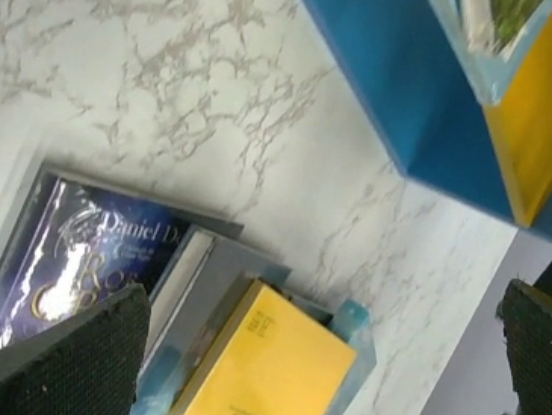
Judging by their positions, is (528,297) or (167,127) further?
(167,127)

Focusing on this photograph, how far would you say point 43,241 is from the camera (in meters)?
0.325

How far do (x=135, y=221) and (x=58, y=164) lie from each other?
5.4cm

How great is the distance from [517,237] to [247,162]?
0.617 meters

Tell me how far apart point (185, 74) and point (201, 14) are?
0.122ft

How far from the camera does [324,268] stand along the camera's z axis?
556mm

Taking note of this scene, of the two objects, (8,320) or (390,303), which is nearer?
(8,320)

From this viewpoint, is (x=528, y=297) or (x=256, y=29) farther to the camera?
(x=256, y=29)

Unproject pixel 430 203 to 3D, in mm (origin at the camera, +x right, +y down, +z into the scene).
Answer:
(173, -4, 653)

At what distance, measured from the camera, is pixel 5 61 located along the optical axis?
296 millimetres

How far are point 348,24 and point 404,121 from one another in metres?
0.133

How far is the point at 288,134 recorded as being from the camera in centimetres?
45.0

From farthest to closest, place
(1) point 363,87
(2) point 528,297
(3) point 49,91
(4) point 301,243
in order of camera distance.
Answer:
(4) point 301,243 > (1) point 363,87 > (3) point 49,91 > (2) point 528,297

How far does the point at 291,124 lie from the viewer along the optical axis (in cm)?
44.9

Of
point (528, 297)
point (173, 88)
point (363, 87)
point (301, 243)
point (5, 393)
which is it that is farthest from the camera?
point (301, 243)

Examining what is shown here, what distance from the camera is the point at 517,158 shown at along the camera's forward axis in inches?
15.97

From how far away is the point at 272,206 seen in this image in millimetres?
472

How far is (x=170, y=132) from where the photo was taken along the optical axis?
0.376 m

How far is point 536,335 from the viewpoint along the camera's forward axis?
11.5cm

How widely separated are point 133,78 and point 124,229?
0.088 meters

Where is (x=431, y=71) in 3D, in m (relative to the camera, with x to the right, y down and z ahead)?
(0.143, -0.124, 0.533)

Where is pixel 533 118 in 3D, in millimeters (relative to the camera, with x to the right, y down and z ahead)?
(177, -61, 393)

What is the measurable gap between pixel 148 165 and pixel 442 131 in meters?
0.322
